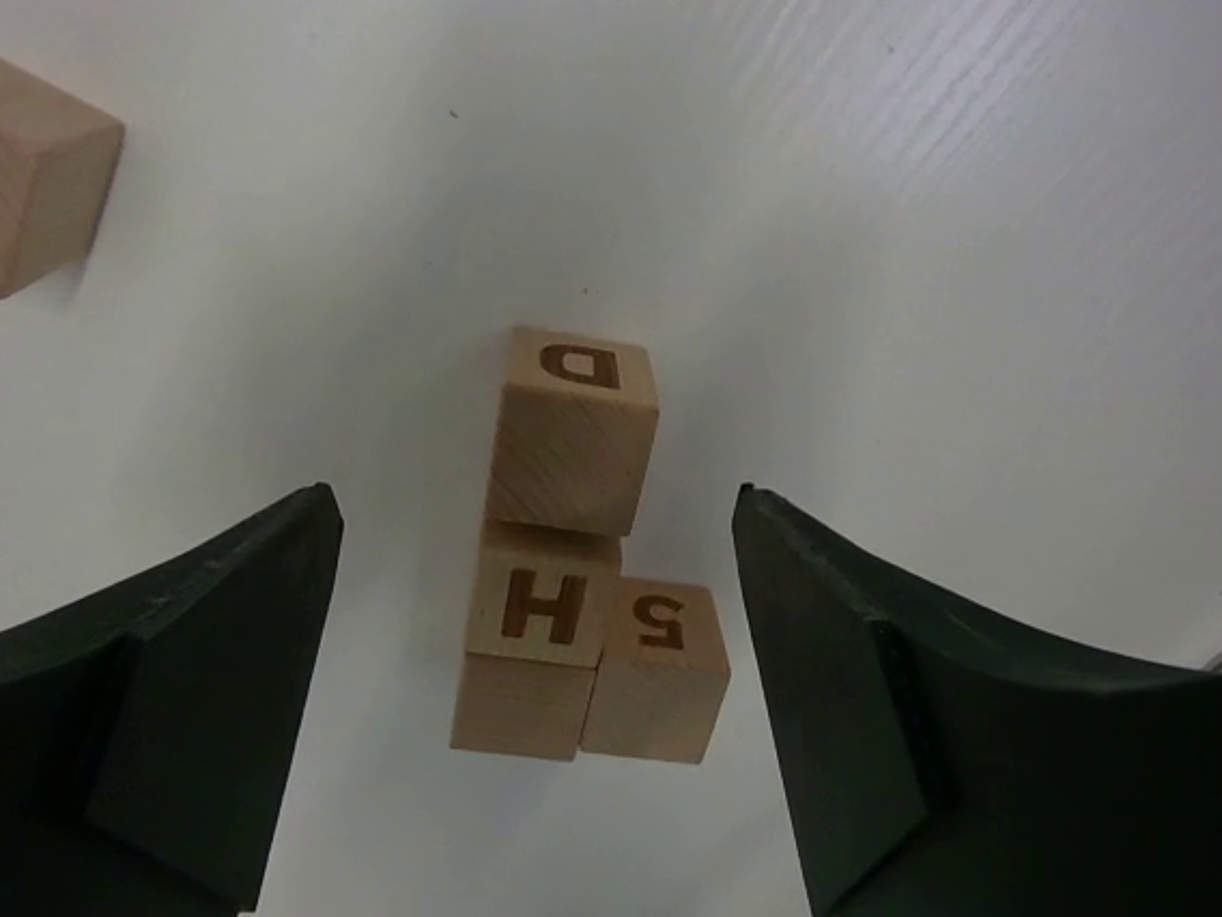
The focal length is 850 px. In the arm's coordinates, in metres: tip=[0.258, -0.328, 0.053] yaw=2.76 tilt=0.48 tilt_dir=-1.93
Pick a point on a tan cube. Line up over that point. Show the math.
Tan cube: pixel (545, 582)
Going straight down, the gripper lands at: (534, 472)
Error right in the picture ≈ 0.001 m
Error up in the picture ≈ -0.027 m
Picture right, in the arm's axes = (cos(yaw), sin(yaw)) = (cos(2.76), sin(2.76)) = (-0.928, 0.372)
Picture up, in the arm's axes = (-sin(yaw), cos(yaw)) = (-0.372, -0.928)
Move = error right * picture right + error up * picture up = 0.001 * (-0.928, 0.372) + (-0.027) * (-0.372, -0.928) = (0.009, 0.025) m
Goal = tip + move = (0.258, -0.328) + (0.009, 0.025) = (0.267, -0.303) m
Length of the move = sqrt(0.009^2 + 0.025^2) = 0.027 m
Lined up before the move (within 0.02 m)? 0.027 >= 0.02, so no
